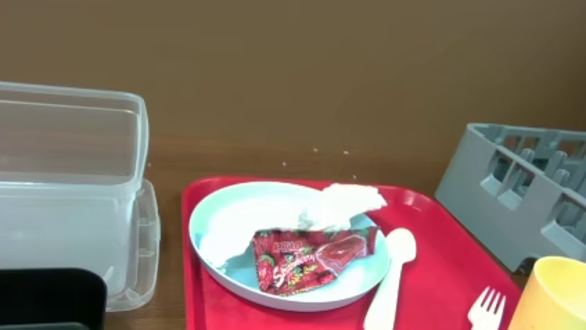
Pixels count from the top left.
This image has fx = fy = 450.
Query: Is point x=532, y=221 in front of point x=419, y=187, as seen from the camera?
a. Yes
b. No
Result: a
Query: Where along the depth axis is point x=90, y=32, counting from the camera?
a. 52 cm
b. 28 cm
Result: a
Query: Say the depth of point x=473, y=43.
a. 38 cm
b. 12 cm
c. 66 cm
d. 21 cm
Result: c
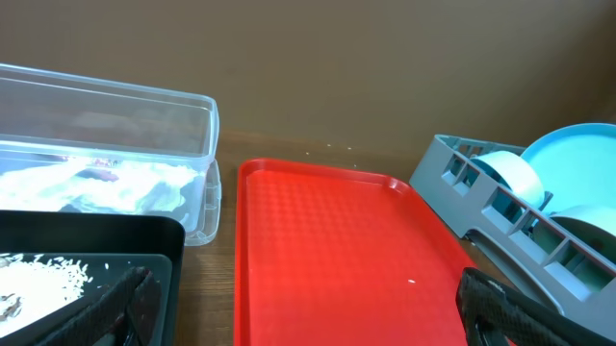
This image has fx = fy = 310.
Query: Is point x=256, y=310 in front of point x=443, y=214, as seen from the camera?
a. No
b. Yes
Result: b
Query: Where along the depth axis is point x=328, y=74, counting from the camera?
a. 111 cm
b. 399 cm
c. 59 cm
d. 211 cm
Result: c
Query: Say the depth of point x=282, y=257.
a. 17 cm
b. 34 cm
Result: b
